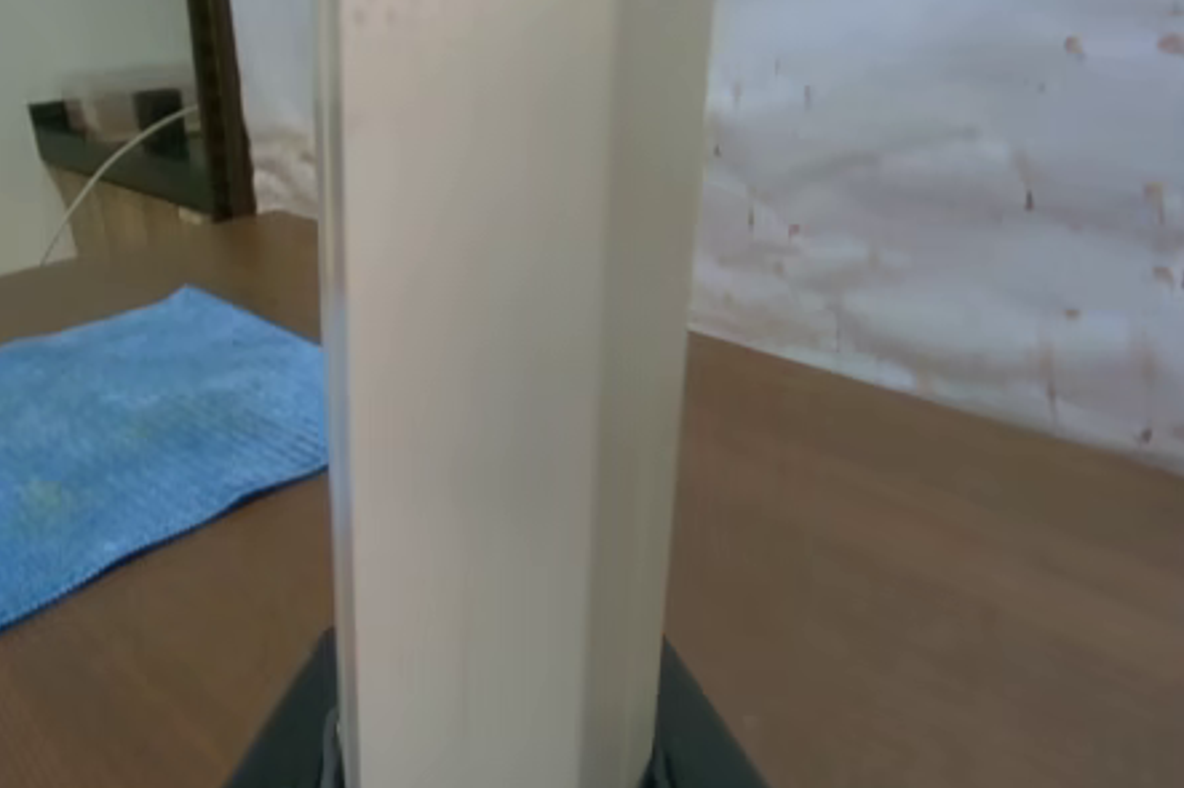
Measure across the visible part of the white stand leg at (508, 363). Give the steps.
Actual size ≈ 2.5 cm
Edges: (332, 363), (682, 363)
Size in pixels = 682 − 332 = 350 px
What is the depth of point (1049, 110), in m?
0.39
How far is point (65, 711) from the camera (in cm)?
29.8
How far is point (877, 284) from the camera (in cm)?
47.2
